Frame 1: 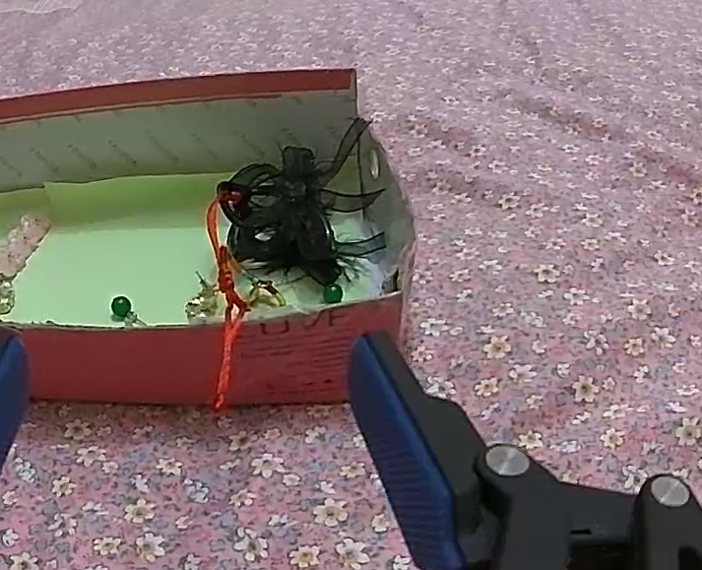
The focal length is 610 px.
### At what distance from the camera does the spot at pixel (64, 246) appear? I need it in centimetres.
31.6 cm

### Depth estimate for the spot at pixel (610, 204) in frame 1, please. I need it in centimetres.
30.2 cm

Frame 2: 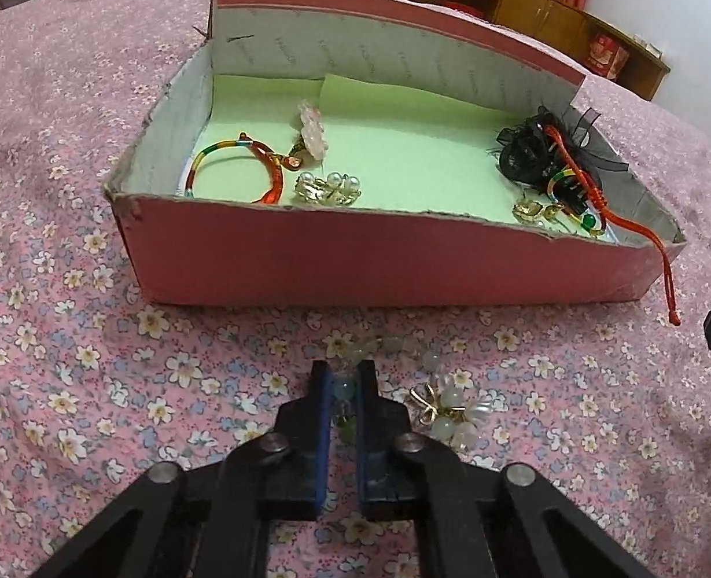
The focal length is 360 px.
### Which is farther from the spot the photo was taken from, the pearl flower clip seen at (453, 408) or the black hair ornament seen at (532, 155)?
the black hair ornament

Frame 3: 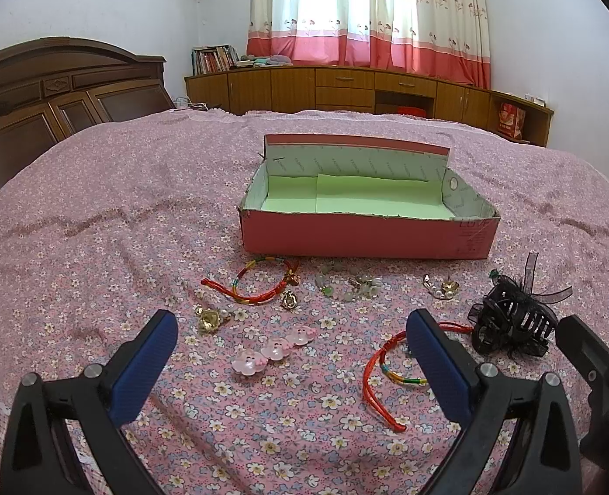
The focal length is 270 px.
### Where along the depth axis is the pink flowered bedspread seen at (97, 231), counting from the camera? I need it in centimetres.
26.5 cm

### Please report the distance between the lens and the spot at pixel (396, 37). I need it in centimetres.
182.0 cm

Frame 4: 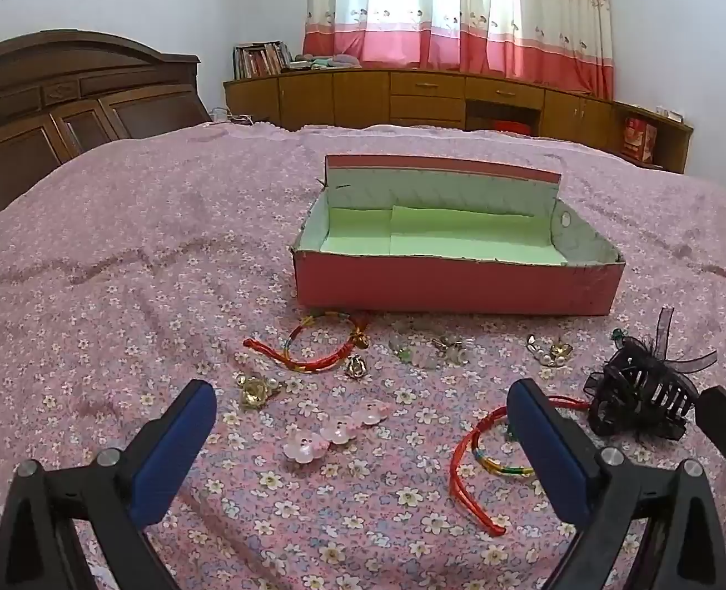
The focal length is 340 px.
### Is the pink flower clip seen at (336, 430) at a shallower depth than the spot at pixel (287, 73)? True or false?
true

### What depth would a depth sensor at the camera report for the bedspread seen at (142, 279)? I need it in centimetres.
27.1 cm

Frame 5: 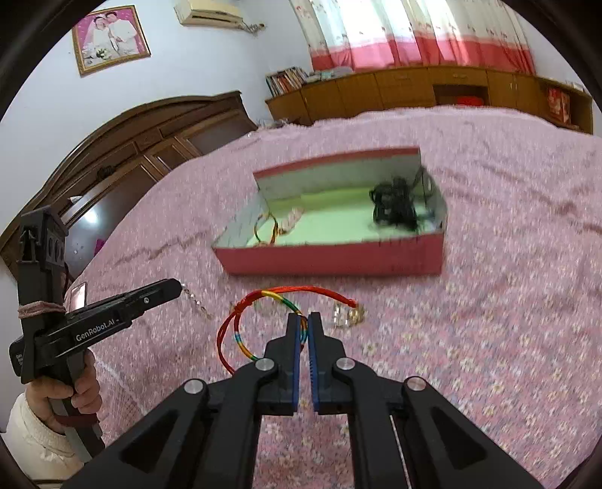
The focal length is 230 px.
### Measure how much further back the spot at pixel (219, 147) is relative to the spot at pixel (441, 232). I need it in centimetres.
111.2 cm

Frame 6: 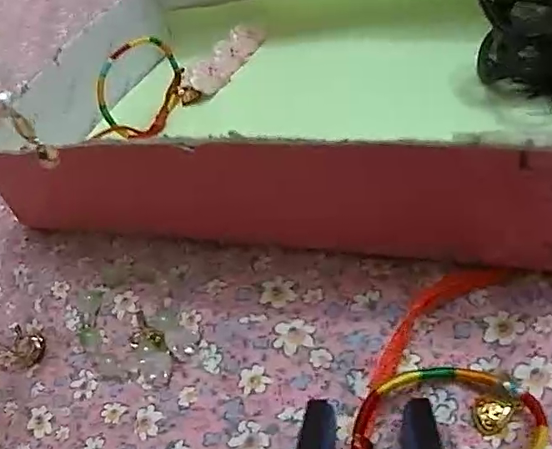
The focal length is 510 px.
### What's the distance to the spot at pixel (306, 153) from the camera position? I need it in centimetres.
11.8 cm

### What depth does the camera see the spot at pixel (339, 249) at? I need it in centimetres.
14.8 cm

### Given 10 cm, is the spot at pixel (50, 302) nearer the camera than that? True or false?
false

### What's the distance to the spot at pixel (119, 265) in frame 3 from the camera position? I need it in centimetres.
21.8 cm

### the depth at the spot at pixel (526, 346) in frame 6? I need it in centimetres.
11.5 cm

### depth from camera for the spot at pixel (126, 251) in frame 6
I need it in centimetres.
19.0 cm

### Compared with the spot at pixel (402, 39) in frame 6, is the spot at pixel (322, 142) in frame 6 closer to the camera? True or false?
true

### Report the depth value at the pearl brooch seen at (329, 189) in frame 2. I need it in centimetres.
15.7 cm

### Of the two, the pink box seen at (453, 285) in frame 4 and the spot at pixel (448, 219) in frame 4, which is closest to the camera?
the pink box seen at (453, 285) in frame 4

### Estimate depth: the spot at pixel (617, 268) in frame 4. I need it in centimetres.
20.8 cm

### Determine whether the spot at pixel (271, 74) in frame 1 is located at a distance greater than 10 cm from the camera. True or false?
true

